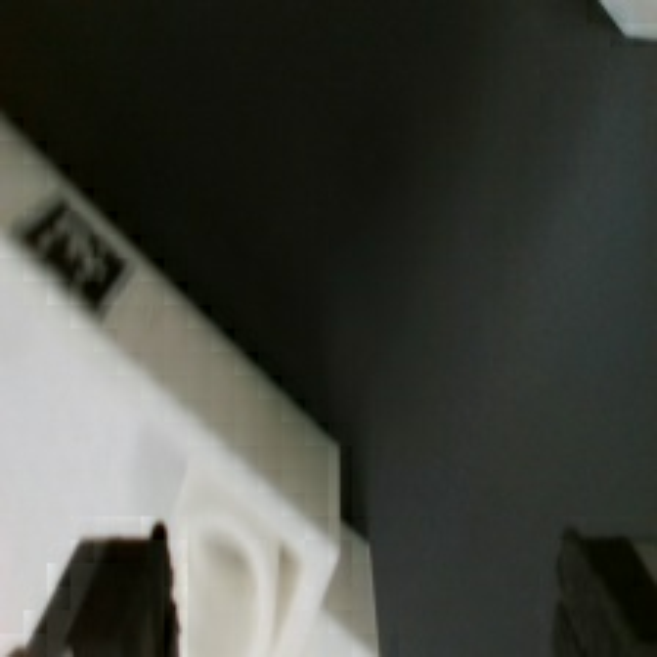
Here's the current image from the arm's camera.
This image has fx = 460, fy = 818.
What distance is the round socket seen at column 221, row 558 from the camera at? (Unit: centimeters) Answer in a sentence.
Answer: Along the camera's viewing axis, the round socket seen at column 221, row 558 is 13.6 cm out.
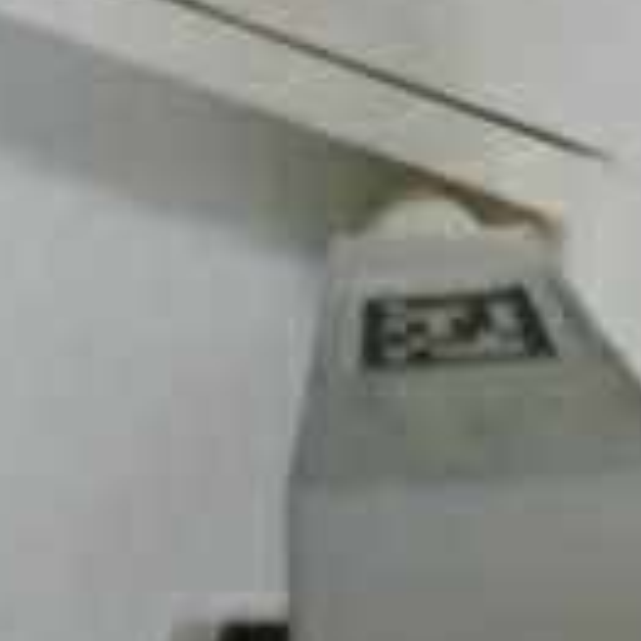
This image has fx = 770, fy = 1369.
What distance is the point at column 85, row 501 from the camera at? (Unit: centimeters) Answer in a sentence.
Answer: Along the camera's viewing axis, the point at column 85, row 501 is 15.9 cm out.
